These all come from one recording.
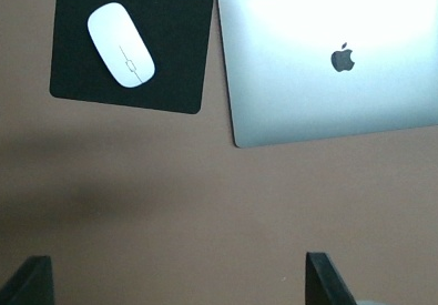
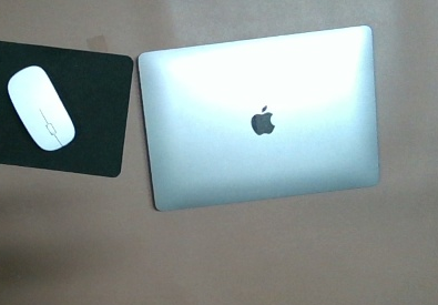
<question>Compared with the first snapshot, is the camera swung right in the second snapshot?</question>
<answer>Yes</answer>
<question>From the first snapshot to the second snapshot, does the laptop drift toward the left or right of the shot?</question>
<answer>Left</answer>
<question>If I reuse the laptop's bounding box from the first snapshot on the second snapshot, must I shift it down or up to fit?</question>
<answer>Down</answer>
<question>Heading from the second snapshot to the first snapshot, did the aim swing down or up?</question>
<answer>Down</answer>
